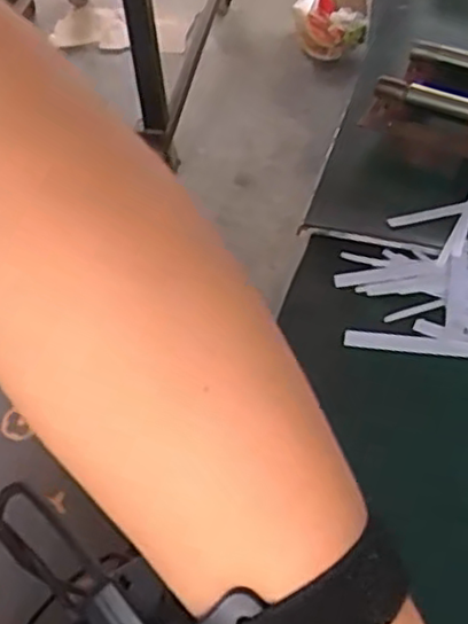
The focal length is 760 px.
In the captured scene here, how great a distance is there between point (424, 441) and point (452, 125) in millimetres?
359

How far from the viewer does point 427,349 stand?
2.019 ft

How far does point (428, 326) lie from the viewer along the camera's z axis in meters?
0.629

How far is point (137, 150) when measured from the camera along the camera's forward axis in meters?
0.206

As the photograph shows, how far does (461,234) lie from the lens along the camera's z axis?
67.6 centimetres

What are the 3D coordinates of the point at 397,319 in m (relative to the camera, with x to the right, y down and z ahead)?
(0.138, 0.006, 0.637)

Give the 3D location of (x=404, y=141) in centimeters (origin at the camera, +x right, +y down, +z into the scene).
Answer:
(17.4, -17.4, 76.1)

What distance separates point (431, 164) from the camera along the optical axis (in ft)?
2.475

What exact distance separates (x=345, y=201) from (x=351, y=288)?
103mm

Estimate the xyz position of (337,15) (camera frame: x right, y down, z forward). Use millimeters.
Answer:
(334, -955, 2391)

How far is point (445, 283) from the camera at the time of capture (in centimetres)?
64.7

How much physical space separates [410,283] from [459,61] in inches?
12.73

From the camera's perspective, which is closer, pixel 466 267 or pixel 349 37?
pixel 466 267

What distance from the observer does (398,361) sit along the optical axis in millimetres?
607

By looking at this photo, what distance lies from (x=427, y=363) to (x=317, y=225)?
17.7 centimetres

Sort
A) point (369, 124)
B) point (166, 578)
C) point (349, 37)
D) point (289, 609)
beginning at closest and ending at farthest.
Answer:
point (289, 609) < point (166, 578) < point (369, 124) < point (349, 37)

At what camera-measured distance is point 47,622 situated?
0.732m

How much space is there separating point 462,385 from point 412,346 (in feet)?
0.173

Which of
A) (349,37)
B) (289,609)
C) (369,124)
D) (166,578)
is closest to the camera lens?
(289,609)

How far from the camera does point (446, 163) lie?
74.7 centimetres

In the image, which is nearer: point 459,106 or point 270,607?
point 270,607

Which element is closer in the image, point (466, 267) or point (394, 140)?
point (466, 267)

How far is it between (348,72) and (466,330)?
5.942 ft
